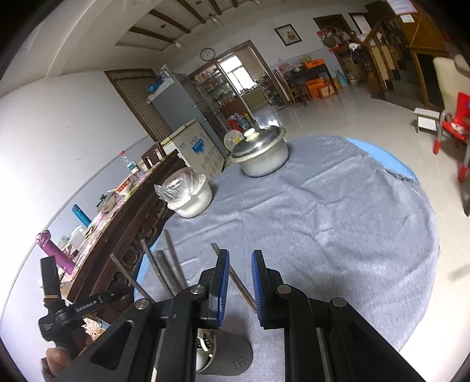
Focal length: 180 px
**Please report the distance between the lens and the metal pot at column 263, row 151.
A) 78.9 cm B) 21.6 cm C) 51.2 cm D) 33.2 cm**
C)

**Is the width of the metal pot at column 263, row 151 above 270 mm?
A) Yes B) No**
B)

